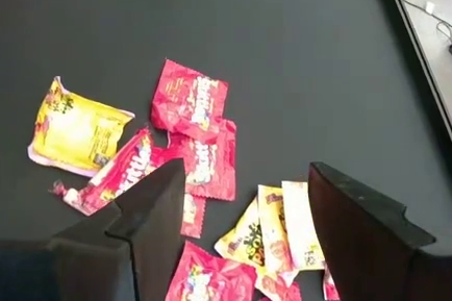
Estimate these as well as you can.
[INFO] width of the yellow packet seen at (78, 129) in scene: 0.07 m
